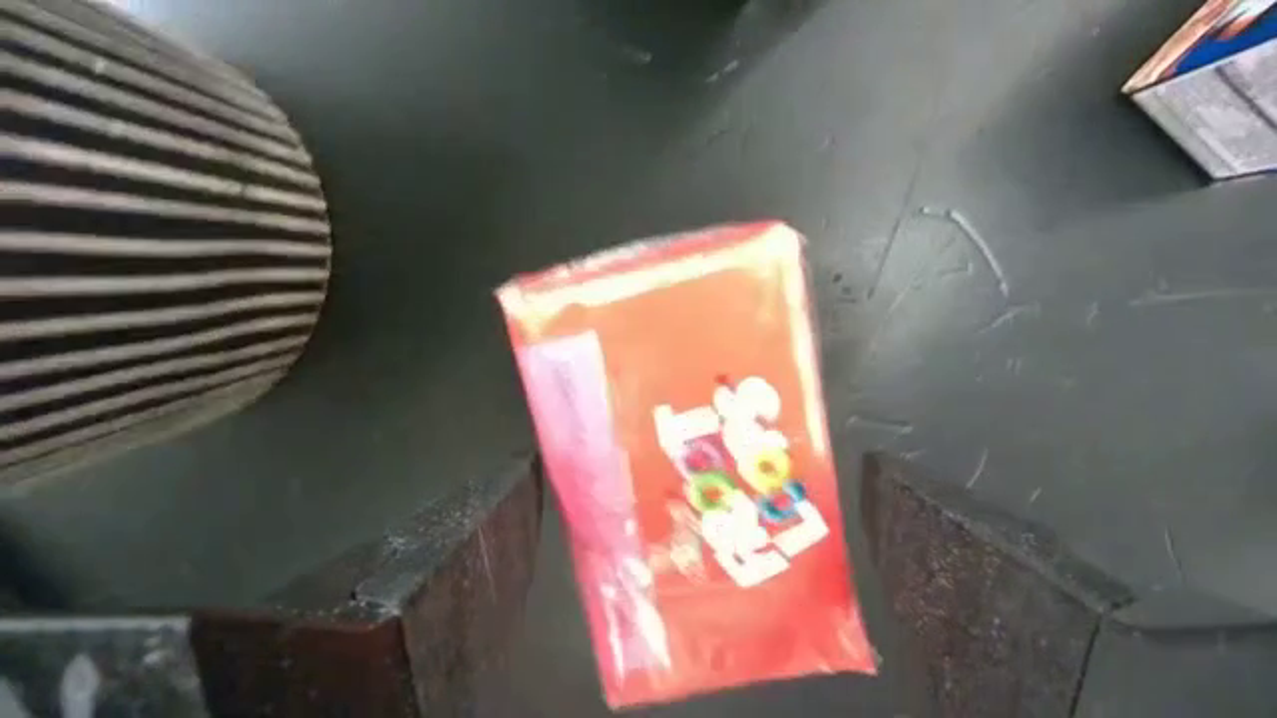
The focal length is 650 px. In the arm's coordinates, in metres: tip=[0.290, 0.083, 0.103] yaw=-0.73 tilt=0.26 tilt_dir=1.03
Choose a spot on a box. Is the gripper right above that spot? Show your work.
Box: pixel (689, 457)
Spot straight below the gripper: (703, 475)
Error right in the picture: about -0.003 m
Error up in the picture: about 0.003 m
Picture right, in the arm's axes = (cos(yaw), sin(yaw)) = (cos(-0.73), sin(-0.73)) = (0.745, -0.667)
Picture up, in the arm's axes = (-sin(yaw), cos(yaw)) = (0.667, 0.745)
Move = error right * picture right + error up * picture up = -0.003 * (0.745, -0.667) + 0.003 * (0.667, 0.745) = (0.000, 0.004) m
Goal = tip + move = (0.290, 0.083) + (0.000, 0.004) = (0.290, 0.087) m
Length of the move = sqrt(0.000^2 + 0.004^2) = 0.004 m
Lined up (within 0.02 m)? 0.004 < 0.02, so yes
